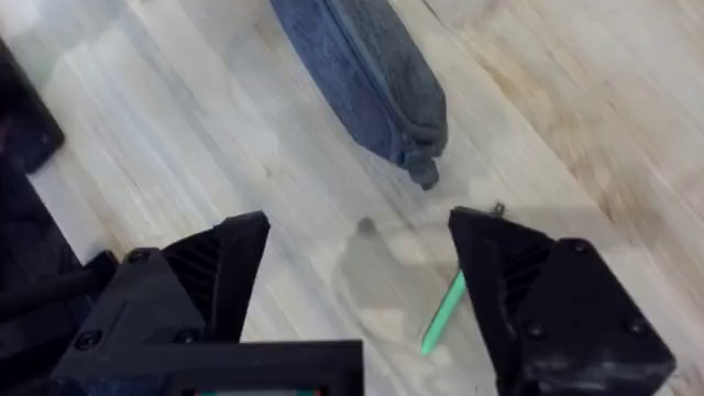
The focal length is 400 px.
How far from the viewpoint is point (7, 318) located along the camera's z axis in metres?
0.330

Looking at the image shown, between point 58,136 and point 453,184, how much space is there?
16.74 inches

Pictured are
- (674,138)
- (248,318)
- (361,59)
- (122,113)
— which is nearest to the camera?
(361,59)

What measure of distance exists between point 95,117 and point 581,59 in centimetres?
48.1

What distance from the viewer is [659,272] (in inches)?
12.41

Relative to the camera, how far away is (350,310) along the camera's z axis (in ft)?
1.226

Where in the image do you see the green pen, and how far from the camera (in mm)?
(444, 314), 346 mm

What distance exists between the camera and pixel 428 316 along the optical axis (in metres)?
0.357

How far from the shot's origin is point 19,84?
44.4 centimetres

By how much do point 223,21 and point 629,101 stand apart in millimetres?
372

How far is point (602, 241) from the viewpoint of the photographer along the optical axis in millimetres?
325

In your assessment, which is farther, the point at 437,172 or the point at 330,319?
the point at 330,319

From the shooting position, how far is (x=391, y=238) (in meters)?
0.365

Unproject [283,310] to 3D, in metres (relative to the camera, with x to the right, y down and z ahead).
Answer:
(-0.071, 0.115, 0.390)

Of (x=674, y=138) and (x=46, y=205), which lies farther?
(x=46, y=205)

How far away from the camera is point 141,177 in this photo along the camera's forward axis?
42.5 cm

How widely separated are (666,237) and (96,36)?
0.575 metres

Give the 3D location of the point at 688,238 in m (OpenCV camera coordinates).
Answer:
(0.257, 0.036, 0.311)
